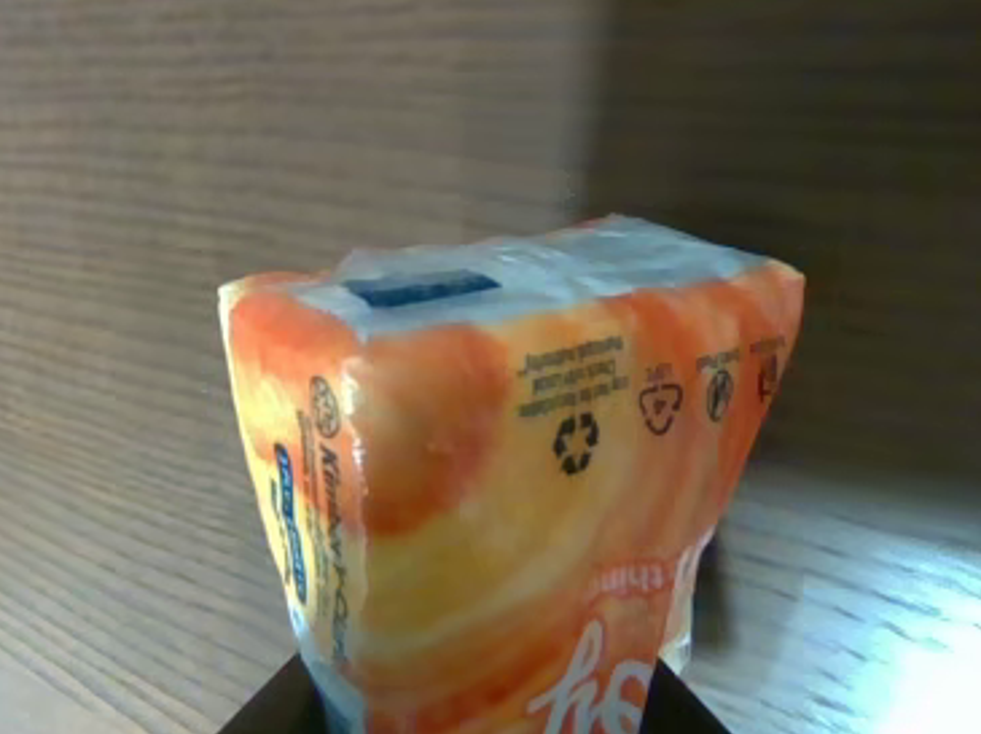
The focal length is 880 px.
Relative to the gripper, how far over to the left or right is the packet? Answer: 4 mm right
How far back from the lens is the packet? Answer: 63 mm
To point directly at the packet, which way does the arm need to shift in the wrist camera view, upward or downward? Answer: up
